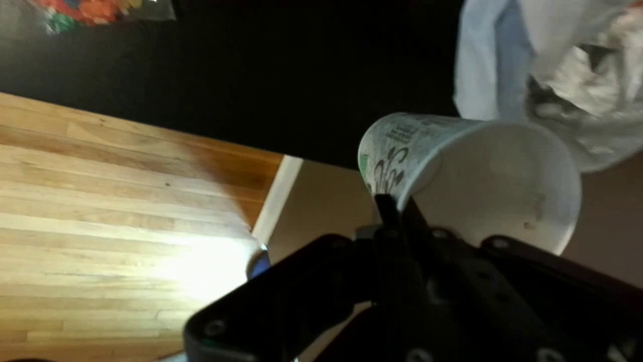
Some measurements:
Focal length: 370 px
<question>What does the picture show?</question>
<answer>A black gripper is at a tilted, patterned white cup beside a black surface, with a wooden floor below and plastic bags nearby.</answer>
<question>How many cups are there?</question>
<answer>Just one</answer>
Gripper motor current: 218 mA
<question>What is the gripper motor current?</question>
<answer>The gripper motor current is 218 mA.</answer>
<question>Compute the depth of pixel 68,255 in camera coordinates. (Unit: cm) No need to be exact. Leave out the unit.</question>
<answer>135</answer>
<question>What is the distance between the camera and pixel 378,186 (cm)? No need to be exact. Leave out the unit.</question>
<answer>20</answer>
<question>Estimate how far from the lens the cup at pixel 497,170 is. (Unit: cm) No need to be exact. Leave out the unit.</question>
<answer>21</answer>
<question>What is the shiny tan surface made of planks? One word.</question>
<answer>Floor</answer>
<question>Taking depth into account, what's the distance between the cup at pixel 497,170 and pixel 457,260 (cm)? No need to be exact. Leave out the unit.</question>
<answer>13</answer>
